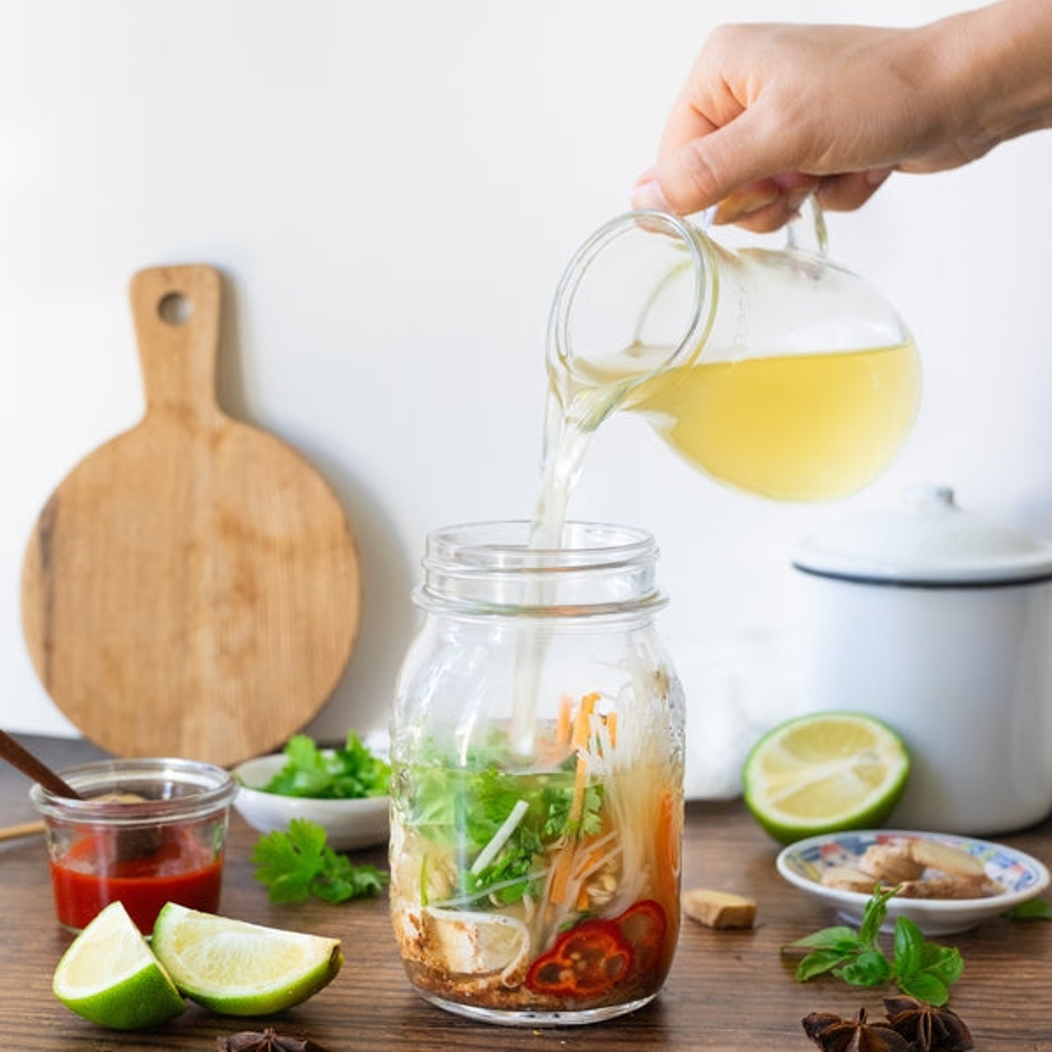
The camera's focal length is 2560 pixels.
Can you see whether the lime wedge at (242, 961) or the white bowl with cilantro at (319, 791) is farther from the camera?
the white bowl with cilantro

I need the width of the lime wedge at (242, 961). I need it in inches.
1.0 in

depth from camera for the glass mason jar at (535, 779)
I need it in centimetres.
67.5 cm

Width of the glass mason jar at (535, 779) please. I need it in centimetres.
7.6 cm

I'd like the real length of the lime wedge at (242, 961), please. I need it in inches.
1.9 in

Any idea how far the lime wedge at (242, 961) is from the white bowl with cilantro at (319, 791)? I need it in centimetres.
16.8 cm

